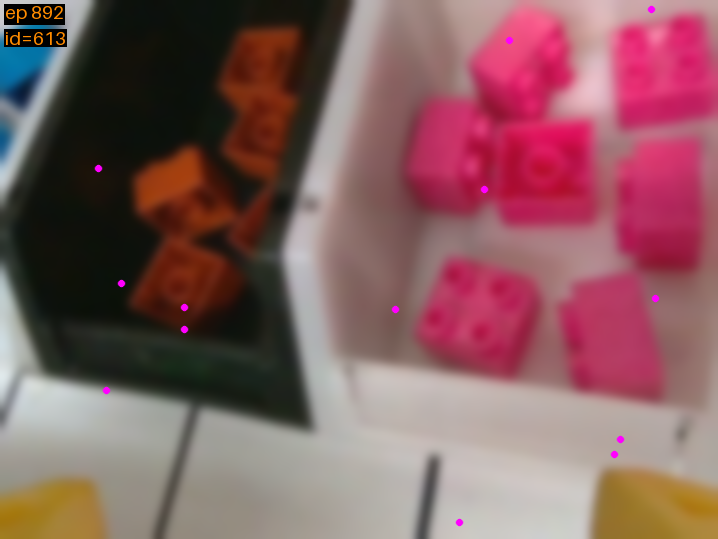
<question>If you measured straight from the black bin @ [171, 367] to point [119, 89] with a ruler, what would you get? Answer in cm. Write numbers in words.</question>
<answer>Twelve centimetres</answer>
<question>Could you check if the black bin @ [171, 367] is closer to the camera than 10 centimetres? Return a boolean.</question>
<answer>False</answer>
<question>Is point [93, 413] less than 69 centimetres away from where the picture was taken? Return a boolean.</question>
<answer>True</answer>
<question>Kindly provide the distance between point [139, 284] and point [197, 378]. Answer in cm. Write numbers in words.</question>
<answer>Eight centimetres</answer>
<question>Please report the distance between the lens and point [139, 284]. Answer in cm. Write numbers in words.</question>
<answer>Thirty-one centimetres</answer>
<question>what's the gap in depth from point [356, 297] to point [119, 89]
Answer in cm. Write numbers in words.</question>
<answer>Six centimetres</answer>
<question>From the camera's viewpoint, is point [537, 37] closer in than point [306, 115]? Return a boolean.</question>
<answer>False</answer>
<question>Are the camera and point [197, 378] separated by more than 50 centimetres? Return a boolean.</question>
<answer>False</answer>
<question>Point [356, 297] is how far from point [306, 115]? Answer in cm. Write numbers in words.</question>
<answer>Six centimetres</answer>
